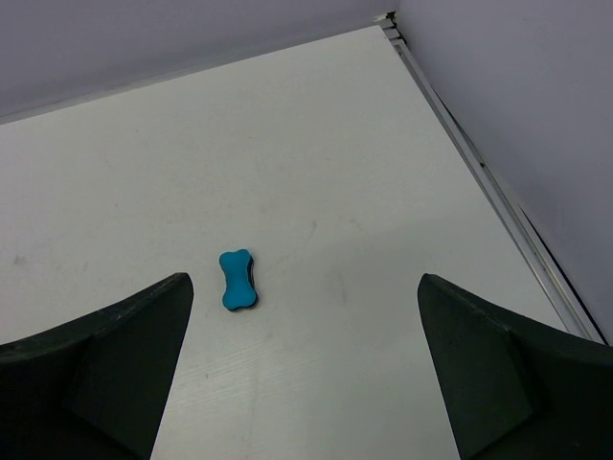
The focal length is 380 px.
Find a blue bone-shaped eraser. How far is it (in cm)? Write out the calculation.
Pixel: (237, 264)
Edges: (234, 252), (241, 309)
Apparent size = sqrt((241 - 234)^2 + (309 - 252)^2) = 57 px
Physical size: about 6.9 cm
Distance = focal length * physical size / apparent size = 380 * 6.9 / 57 = 46.0 cm
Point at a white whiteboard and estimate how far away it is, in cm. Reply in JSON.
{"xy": [307, 155], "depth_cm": 53.7}
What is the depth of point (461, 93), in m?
0.57
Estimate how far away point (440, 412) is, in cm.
38.9
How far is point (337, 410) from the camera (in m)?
0.40
